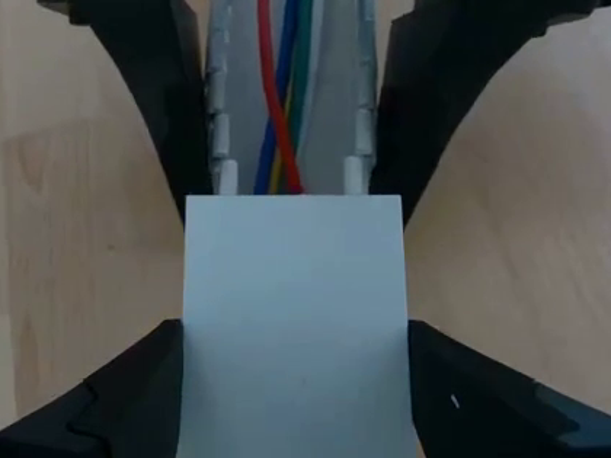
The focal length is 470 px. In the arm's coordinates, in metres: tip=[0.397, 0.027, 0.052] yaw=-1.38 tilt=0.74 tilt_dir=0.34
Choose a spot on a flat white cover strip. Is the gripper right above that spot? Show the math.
Flat white cover strip: pixel (296, 349)
Where the gripper would land: (289, 343)
Error right in the image ≈ 0.002 m
Error up in the image ≈ -0.004 m
Image right, in the arm's axes = (cos(yaw), sin(yaw)) = (cos(-1.38), sin(-1.38)) = (0.190, -0.982)
Image up, in the arm's axes = (-sin(yaw), cos(yaw)) = (0.982, 0.190)
Move = error right × image right + error up × image up = 0.002 × (0.190, -0.982) + (-0.004) × (0.982, 0.190) = (-0.004, -0.003) m
New position = tip + move = (0.397, 0.027) + (-0.004, -0.003) = (0.393, 0.024) m
Distance to move = √((-0.004)² + (-0.003)²) = 0.005 m
Lined up (within 0.02 m)? 0.005 < 0.02, so yes
